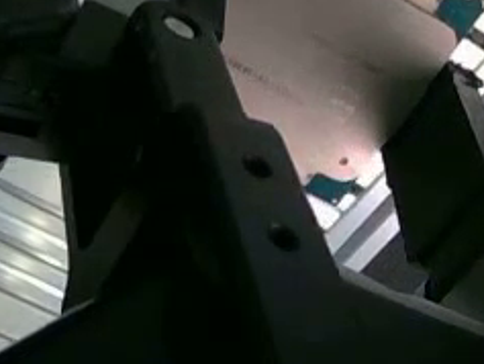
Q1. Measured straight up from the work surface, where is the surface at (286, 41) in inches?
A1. ~10.4 inches

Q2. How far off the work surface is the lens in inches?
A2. ~15.4 inches

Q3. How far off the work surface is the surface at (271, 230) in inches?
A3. ~13.0 inches

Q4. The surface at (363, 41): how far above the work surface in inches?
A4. ~10.4 inches

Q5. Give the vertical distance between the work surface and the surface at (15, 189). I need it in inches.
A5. ~0.0 inches

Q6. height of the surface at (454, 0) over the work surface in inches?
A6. ~10.4 inches

